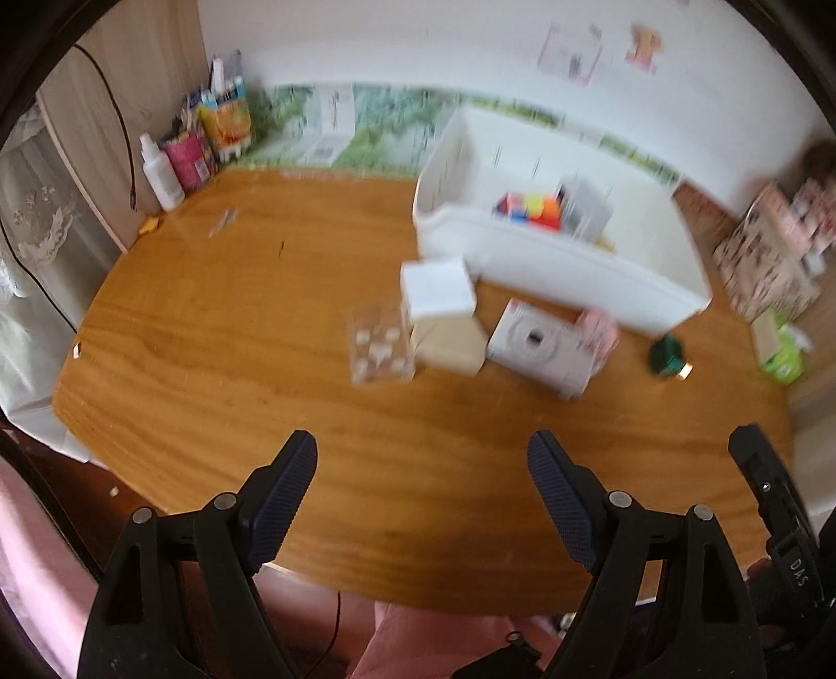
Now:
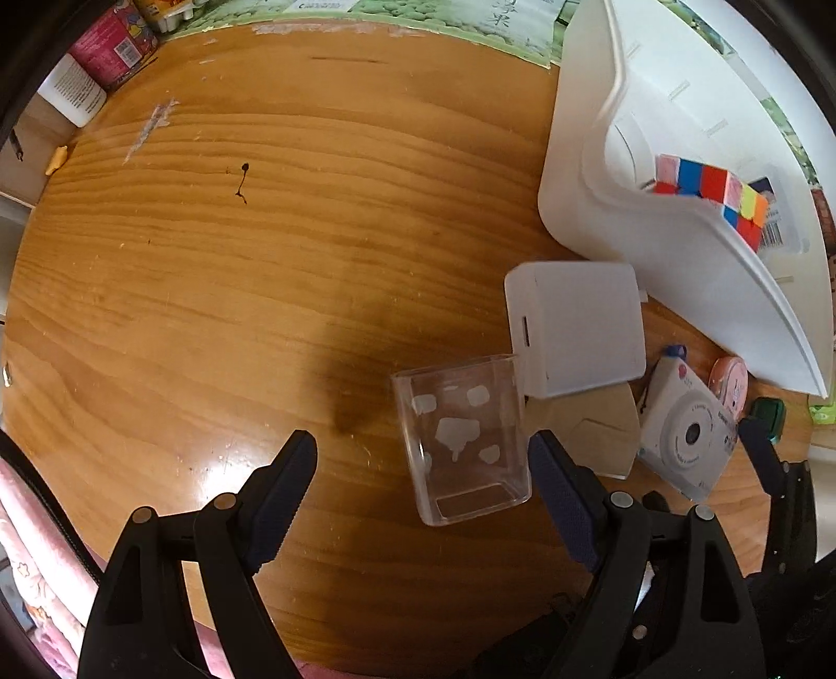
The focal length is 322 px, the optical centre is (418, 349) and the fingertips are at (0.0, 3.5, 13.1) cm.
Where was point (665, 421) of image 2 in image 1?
[508, 332]
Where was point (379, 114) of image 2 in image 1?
[345, 221]
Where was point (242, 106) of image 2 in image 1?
[278, 216]
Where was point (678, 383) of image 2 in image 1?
[513, 312]
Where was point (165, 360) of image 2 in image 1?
[232, 326]
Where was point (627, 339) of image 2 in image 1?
[459, 288]
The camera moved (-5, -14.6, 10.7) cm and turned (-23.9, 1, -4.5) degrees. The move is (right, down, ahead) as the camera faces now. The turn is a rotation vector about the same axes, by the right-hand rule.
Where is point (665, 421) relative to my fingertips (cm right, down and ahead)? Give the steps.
Match in image 1: (508, 332)
Lens distortion: too large to triangulate
Estimated depth ≈ 12.2 cm
Right of the camera ≈ 12.3 cm
Down from the camera ≈ 3.6 cm
Offset = (right, down, depth) - fingertips = (12.3, 3.6, 12.2) - (0.0, 3.5, 13.1) = (12.3, 0.1, -0.9) cm
Would closing now pinch that exact spot? no
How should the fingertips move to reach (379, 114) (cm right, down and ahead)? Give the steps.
Match in image 1: (345, 221)
Lens distortion: too large to triangulate
Estimated depth ≈ 13.2 cm
Right of the camera ≈ -2.0 cm
Down from the camera ≈ -12.1 cm
Offset = (right, down, depth) - fingertips = (-2.0, -12.1, 13.2) - (0.0, 3.5, 13.1) = (-2.0, -15.6, 0.1) cm
Would closing now pinch that exact spot? no
